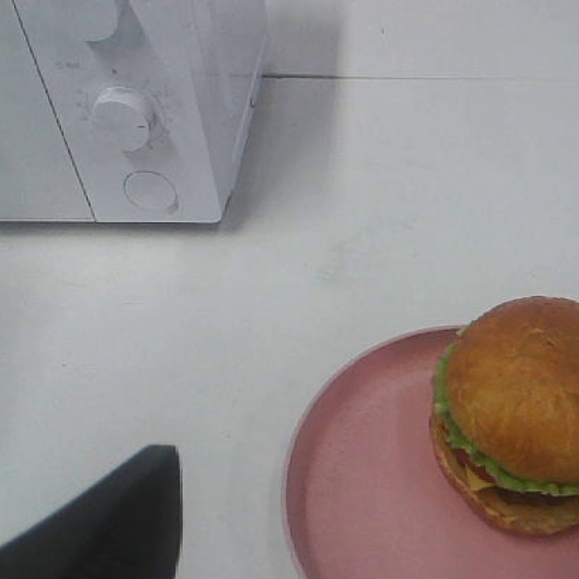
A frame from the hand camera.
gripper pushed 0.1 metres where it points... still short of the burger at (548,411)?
Yes
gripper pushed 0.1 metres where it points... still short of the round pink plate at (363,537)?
Yes
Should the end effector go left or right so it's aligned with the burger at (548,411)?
Right
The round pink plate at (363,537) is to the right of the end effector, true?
No
